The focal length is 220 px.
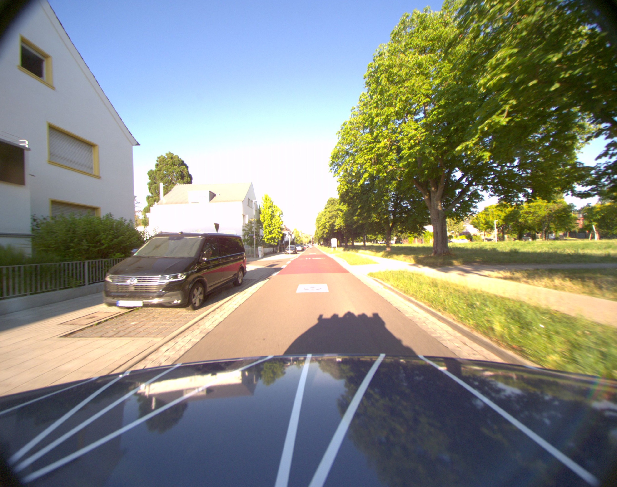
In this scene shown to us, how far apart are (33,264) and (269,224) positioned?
32.6m

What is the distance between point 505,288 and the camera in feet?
23.3

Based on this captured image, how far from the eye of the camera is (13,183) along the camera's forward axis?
6.44 meters

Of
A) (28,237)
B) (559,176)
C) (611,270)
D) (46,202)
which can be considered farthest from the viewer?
(559,176)

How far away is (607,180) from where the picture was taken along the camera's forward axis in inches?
272

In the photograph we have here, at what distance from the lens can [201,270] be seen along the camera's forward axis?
18.0 feet

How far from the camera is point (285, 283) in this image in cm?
909

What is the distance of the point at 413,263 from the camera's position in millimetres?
14335

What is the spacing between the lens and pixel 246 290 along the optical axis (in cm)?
800

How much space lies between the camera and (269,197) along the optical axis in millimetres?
39446

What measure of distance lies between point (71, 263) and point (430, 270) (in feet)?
48.4

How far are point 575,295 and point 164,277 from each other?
10.1m

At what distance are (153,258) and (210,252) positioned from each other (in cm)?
131

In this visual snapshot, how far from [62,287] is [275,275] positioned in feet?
24.6

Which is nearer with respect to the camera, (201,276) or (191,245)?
(201,276)

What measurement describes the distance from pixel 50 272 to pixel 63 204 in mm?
4832

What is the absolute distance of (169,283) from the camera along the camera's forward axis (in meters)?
4.56

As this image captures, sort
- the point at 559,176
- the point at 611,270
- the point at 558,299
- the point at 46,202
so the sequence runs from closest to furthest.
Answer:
the point at 558,299, the point at 46,202, the point at 611,270, the point at 559,176

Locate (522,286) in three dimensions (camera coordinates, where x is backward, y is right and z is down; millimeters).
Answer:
(-6805, 6682, 1283)

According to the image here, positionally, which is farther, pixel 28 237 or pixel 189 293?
pixel 28 237

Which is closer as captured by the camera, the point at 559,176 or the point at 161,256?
the point at 161,256

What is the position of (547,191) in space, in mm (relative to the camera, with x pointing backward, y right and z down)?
(-11644, 12794, -2926)

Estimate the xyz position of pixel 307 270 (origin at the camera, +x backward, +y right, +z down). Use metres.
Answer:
(-13.06, -0.12, 1.49)
